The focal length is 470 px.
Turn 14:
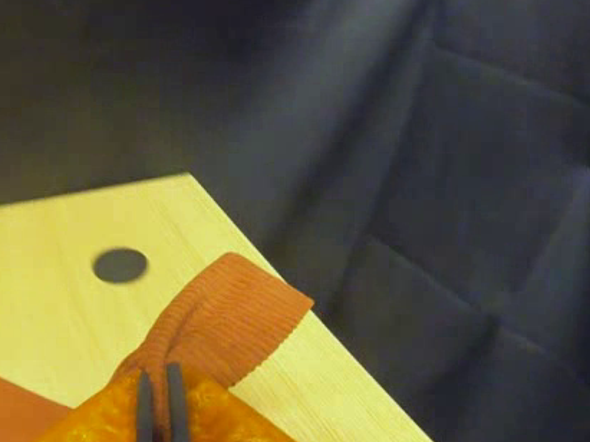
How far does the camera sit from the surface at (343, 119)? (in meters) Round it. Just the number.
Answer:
0.62
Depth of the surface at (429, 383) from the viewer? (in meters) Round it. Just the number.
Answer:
0.75
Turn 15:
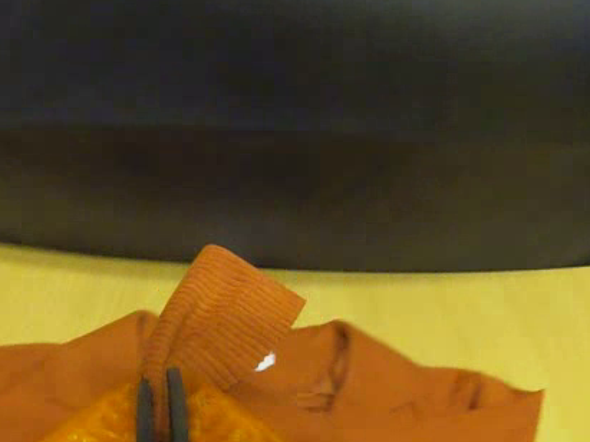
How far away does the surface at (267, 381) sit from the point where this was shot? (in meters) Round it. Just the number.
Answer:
0.33
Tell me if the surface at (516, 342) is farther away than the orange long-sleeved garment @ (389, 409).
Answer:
yes
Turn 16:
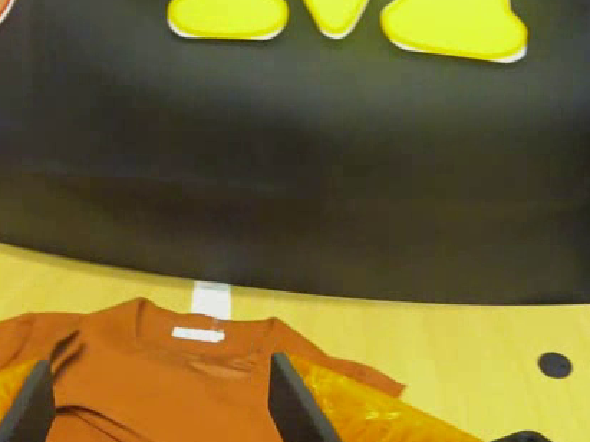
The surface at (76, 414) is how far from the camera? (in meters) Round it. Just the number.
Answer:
0.36
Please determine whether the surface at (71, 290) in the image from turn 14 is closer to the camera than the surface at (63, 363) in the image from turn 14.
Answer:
no
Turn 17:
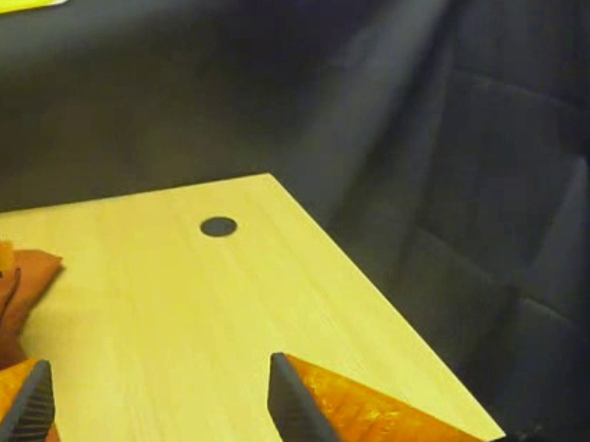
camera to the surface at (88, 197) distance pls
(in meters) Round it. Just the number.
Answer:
0.71
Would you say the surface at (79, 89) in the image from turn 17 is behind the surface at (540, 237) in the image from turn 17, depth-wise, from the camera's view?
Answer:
no
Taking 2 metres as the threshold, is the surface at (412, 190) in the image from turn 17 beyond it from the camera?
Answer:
no
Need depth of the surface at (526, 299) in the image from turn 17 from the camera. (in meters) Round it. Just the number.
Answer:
0.76
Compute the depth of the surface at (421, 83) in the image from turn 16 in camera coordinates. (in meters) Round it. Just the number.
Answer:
0.43
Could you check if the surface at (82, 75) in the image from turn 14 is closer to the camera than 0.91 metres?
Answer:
yes
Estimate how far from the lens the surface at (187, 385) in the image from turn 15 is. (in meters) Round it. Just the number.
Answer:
0.13
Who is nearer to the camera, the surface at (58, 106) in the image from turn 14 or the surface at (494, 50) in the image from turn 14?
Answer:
surface at (58, 106) in the image from turn 14
